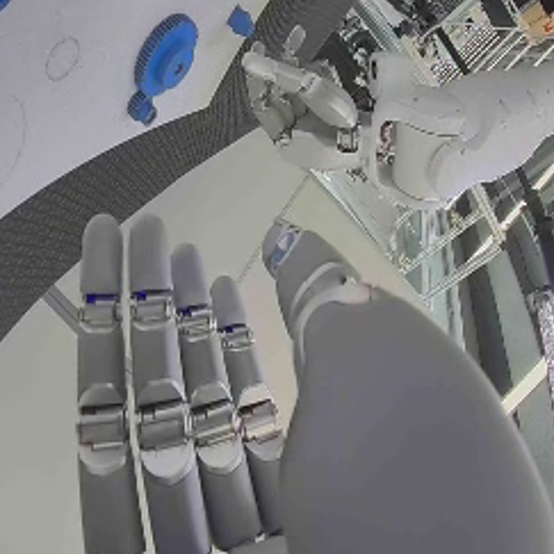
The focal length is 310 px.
[request] Tell me if the spot at (x=62, y=288) is nearer to the camera than 31 centimeters.
[reply] nope
[request] Tell me if the spot at (x=121, y=103) is nearer to the camera than 40 centimeters.
[reply] yep
[request] Tell me if the spot at (x=160, y=147) is nearer to the camera than 20 centimeters.
[reply] nope
[request] Tell me if the spot at (x=188, y=144) is nearer to the camera than 80 centimeters.
[reply] yep
[request] Tell me if the spot at (x=142, y=199) is nearer to the camera than 70 centimeters.
[reply] yep
[request] Tell me if the spot at (x=534, y=418) is nearer to the camera than 400 centimeters.
[reply] yep
[request] What's the distance from my viewpoint to the spot at (x=552, y=256)? Use a full sentence.
[reply] The spot at (x=552, y=256) appears at a camera distance of 54.8 centimeters.
[request] How much distance lies between the spot at (x=160, y=147) and the spot at (x=552, y=256), point to point? Use a full sentence.
[reply] Going straight from the spot at (x=160, y=147) to the spot at (x=552, y=256) covers 81.3 centimeters.
